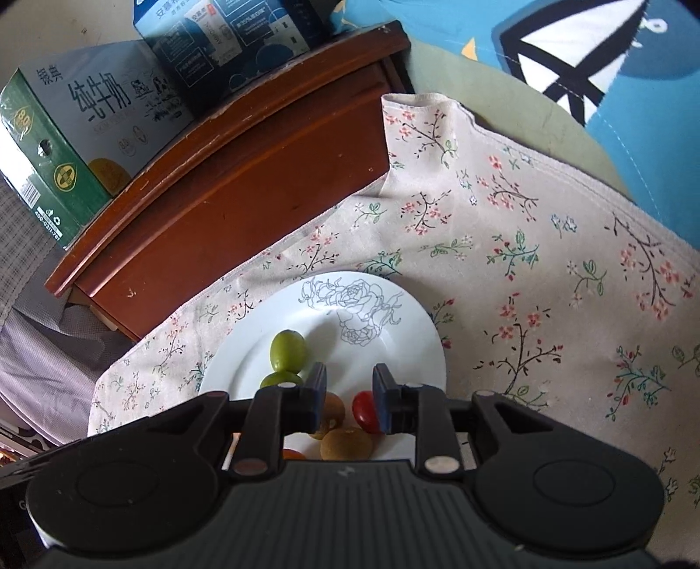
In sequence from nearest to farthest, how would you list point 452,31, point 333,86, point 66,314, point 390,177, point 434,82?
point 452,31, point 434,82, point 333,86, point 390,177, point 66,314

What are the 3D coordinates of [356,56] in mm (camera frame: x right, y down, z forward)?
(10, -203, 225)

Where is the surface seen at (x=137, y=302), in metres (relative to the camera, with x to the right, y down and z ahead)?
(-0.261, 0.010, 0.349)

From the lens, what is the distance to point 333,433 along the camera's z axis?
6.72 inches

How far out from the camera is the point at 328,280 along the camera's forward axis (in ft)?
0.89

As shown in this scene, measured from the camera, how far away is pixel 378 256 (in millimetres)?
282

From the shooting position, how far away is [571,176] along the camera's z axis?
0.410 ft

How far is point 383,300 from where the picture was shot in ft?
0.77

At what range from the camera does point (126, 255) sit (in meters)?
0.30

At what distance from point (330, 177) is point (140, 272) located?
242 millimetres

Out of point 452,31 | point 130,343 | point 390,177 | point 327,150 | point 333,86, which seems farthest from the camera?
point 130,343

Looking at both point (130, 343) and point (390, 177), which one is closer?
point (390, 177)

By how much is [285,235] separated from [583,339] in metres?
0.30

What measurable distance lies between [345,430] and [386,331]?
0.250 feet

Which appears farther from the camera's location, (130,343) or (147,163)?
(130,343)

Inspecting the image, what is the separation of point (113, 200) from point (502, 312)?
35.2 cm

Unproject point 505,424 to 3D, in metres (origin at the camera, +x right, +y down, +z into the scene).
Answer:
(0.039, 0.031, 0.067)

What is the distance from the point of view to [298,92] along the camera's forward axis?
236 mm

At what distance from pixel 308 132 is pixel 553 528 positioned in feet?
1.03

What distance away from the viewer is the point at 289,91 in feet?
0.77

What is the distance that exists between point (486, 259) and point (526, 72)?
13.6 centimetres

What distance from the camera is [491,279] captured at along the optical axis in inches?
8.45

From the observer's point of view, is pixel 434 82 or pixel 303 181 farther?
pixel 303 181
